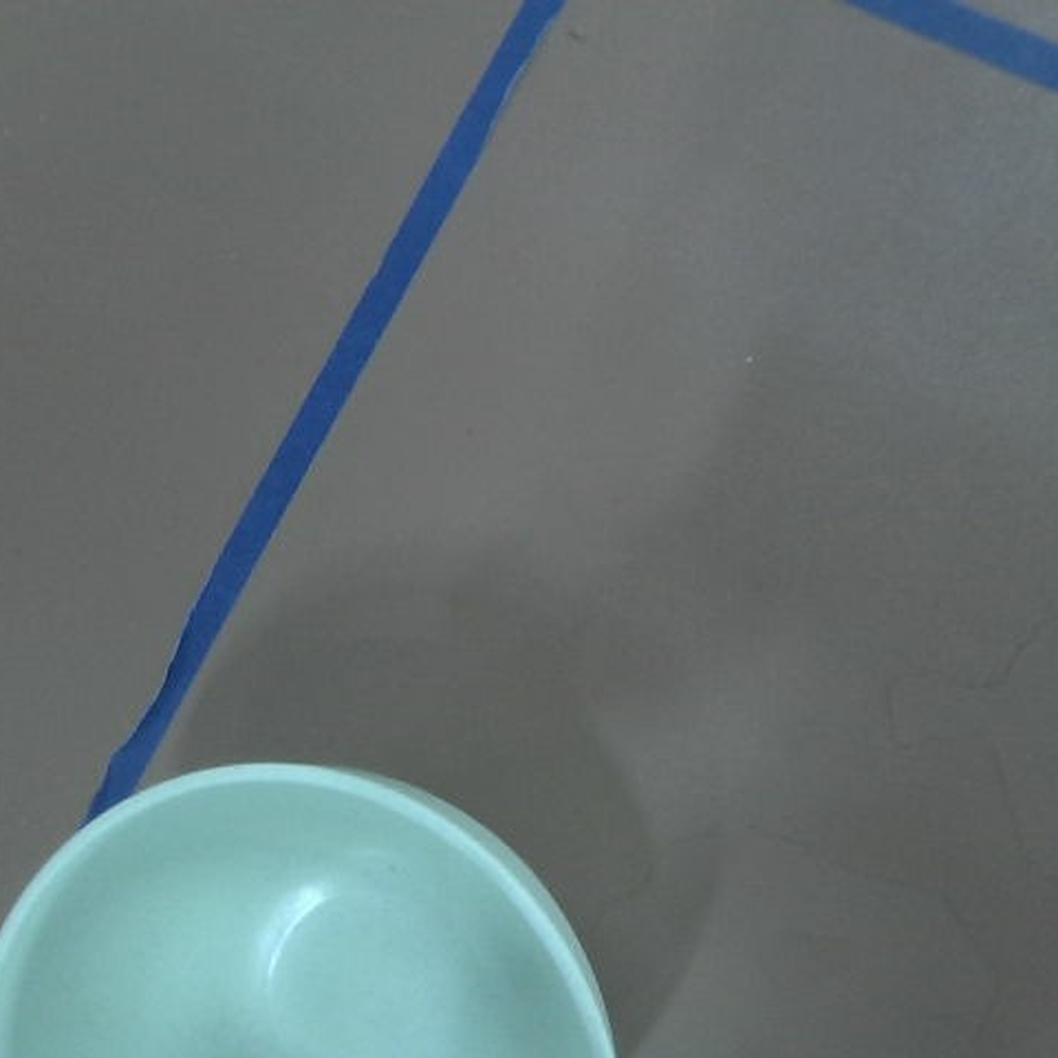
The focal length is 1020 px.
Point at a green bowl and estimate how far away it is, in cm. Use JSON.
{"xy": [252, 909], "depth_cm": 24.1}
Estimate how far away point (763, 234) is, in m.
0.241
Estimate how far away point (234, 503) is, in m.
0.262
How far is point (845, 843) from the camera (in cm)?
23.2
